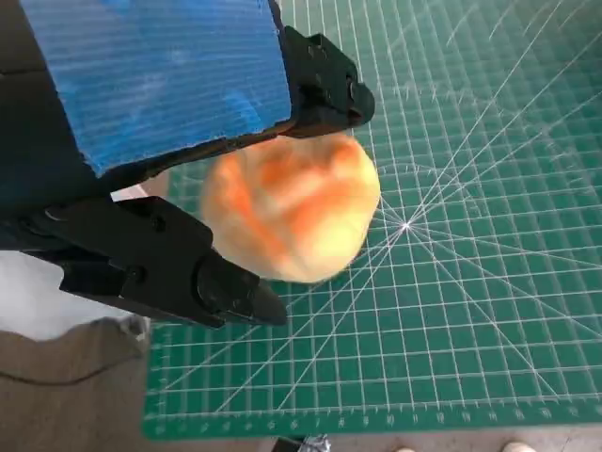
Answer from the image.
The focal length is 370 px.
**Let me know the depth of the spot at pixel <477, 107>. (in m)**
Approx. 0.195 meters.

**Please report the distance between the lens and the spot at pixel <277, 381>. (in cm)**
Approx. 15.2 centimeters.

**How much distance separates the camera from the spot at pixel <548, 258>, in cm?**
Approx. 15.7 centimeters.

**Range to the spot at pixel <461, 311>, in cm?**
Approx. 15.3 centimeters.

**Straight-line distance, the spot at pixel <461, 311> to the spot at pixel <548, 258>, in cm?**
Approx. 4.5 centimeters.

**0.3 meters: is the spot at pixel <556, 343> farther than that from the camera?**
No.

